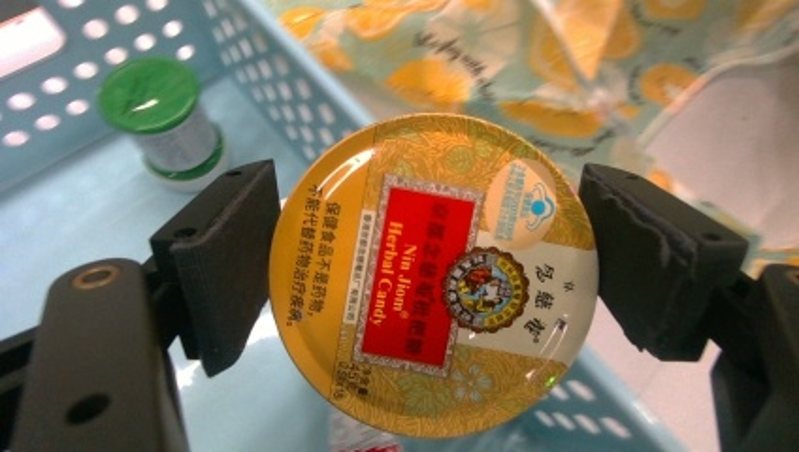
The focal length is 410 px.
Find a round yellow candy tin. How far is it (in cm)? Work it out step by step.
Location: (434, 275)
Endpoints: (270, 274), (596, 274)
Size in the image = 596 - 270 = 326 px
Real size ≈ 6.1 cm
Distance = focal length * real size / size in the image = 410 * 6.1 / 326 = 7.7 cm
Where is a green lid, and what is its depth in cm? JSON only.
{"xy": [147, 96], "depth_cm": 16.4}
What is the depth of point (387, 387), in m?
0.08
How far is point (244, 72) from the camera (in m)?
0.21
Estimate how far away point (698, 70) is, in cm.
27.3
